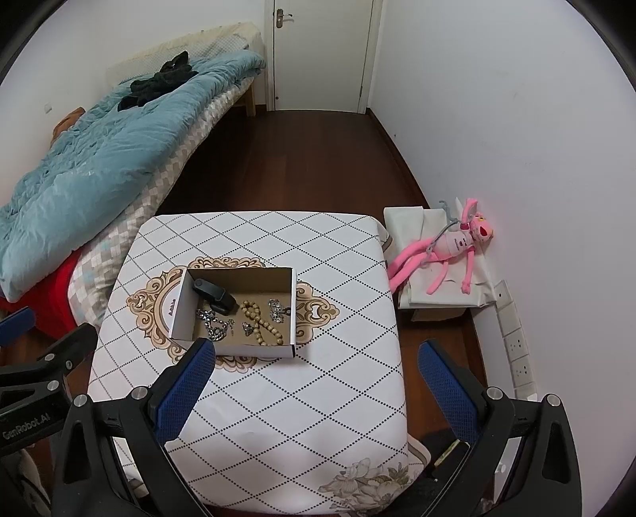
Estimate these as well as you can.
Camera distance of pixel (259, 67)?
Options: 52.4 in | 28.5 in
52.4 in
quick check: pixel (423, 229) or pixel (311, 427) closer to cam?
Options: pixel (311, 427) | pixel (423, 229)
pixel (311, 427)
What distance is there between pixel (520, 276) and pixel (382, 318)?
Options: 20.8 in | 43.3 in
20.8 in
Quick one: pixel (216, 206) nearer the lens than pixel (520, 276)?
Options: Yes | No
No
What is the distance between pixel (259, 67) and pixel (423, 229), measured point to point?
Options: 65.4 in | 34.7 in
65.4 in
what is distance of pixel (311, 289) to the camera
Options: 26.5 in | 16.9 in | 41.6 in
16.9 in
Any idea how far pixel (311, 427) is from pixel (216, 206)?
Options: 81.0 in | 45.4 in
45.4 in
